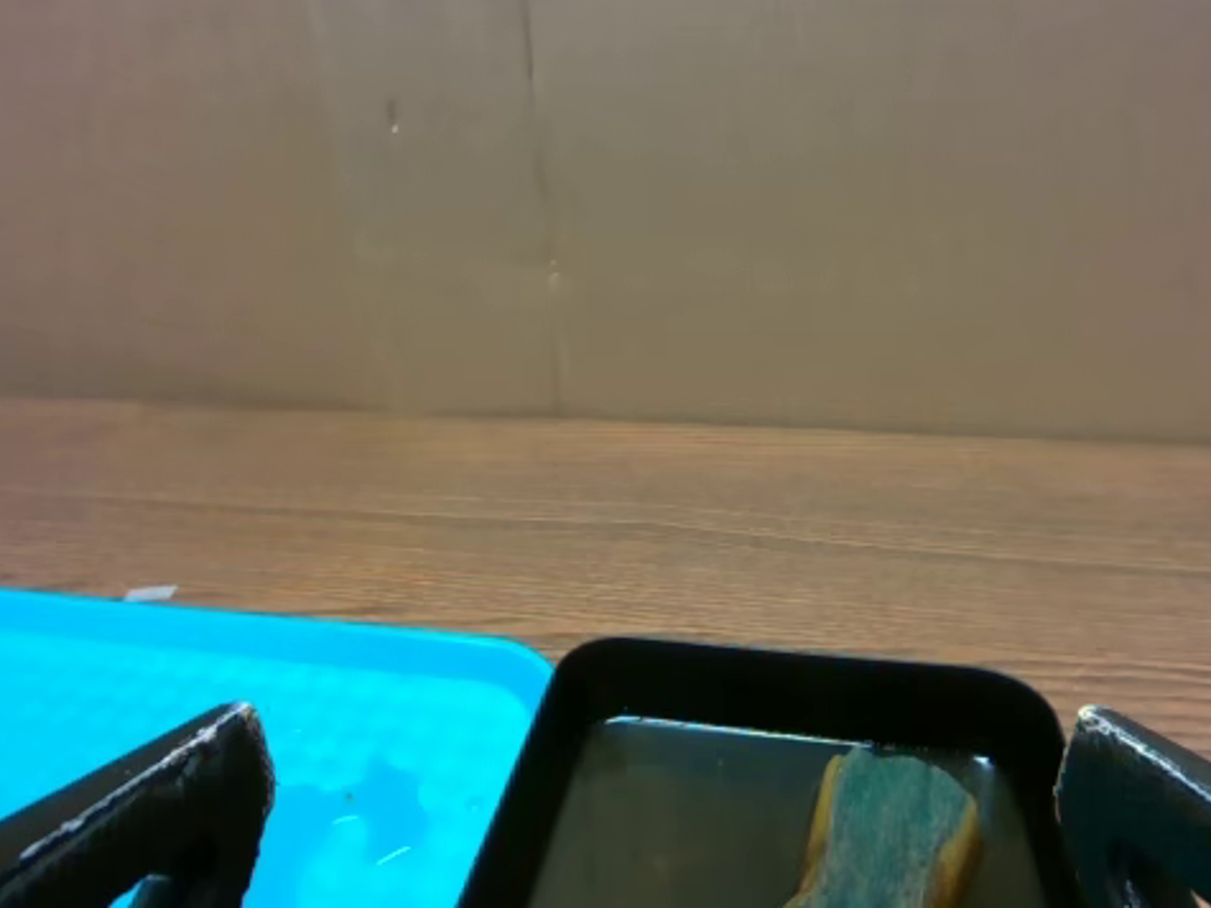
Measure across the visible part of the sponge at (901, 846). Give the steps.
Physical span: about 5.1 cm
Endpoints: (813, 821), (970, 866)
Span in the image = sqrt((970 - 813)^2 + (866 - 821)^2) = 163 px
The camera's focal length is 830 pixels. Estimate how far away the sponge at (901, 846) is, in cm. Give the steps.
Depth = focal length * physical span / span in the image = 830 * 5.1 / 163 = 26.0 cm
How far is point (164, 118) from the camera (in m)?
0.606
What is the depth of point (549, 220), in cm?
59.8
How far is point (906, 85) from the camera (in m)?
0.525
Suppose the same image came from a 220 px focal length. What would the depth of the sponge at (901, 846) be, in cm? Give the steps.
Depth = focal length * physical span / span in the image = 220 * 5.1 / 163 = 6.9 cm
